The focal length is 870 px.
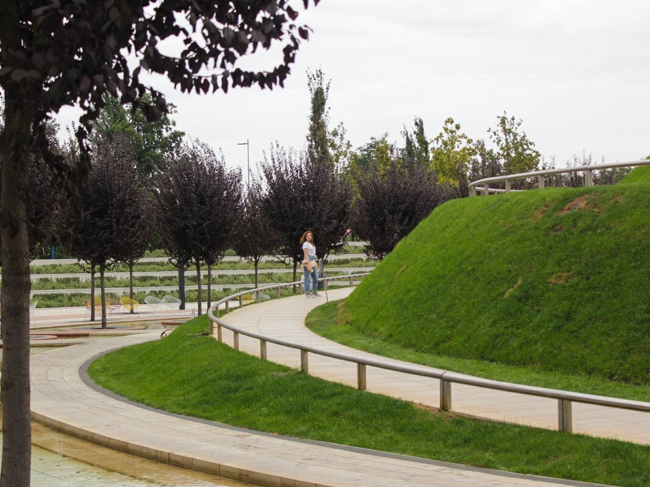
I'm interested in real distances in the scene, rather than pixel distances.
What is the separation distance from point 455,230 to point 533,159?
48.1 metres

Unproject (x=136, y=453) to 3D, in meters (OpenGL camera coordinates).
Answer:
(-2.20, -2.46, -10.20)

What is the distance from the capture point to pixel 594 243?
615 inches

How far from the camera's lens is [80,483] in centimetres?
878

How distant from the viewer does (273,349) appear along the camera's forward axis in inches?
678

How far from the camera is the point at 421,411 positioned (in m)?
10.7

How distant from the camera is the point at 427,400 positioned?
11.4 meters

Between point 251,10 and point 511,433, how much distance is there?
5.77 metres

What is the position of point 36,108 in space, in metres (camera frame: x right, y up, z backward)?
(-1.75, 0.82, -5.30)

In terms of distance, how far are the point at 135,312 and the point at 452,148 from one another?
34.4 meters

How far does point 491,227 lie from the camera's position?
1908cm

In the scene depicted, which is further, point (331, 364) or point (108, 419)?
point (331, 364)

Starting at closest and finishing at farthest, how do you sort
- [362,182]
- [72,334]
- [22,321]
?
[22,321], [72,334], [362,182]

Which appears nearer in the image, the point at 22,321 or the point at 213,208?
the point at 22,321

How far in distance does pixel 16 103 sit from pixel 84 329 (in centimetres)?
2776

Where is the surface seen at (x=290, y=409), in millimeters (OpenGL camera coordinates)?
(-461, -2252, -11809)

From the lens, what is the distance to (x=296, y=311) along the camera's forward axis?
24197 millimetres

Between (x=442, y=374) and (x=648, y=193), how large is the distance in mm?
7676

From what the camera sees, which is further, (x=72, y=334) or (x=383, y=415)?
(x=72, y=334)

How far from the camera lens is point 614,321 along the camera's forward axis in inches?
533

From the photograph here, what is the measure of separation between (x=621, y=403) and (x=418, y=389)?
13.8 ft

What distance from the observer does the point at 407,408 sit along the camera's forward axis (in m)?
10.9

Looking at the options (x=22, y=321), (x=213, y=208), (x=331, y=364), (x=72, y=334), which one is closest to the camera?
(x=22, y=321)
